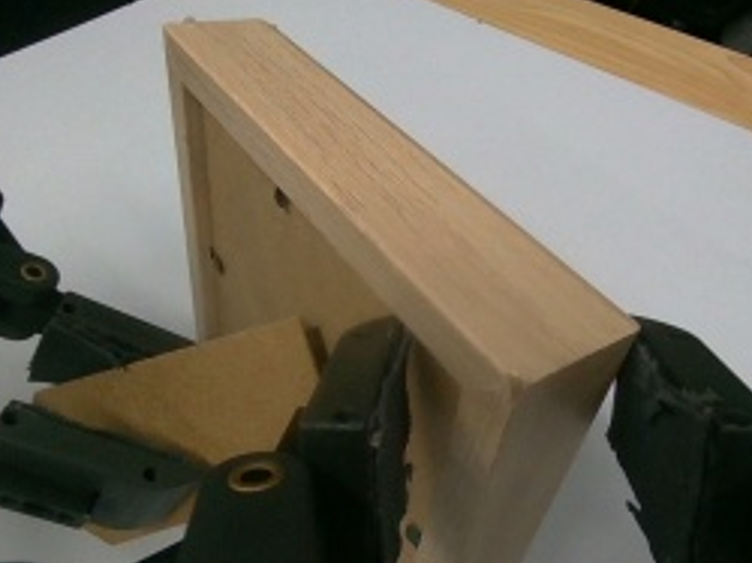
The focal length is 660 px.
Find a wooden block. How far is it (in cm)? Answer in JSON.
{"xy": [206, 401], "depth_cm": 13.9}
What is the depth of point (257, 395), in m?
0.14
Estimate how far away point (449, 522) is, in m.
0.10
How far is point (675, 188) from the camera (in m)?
0.29
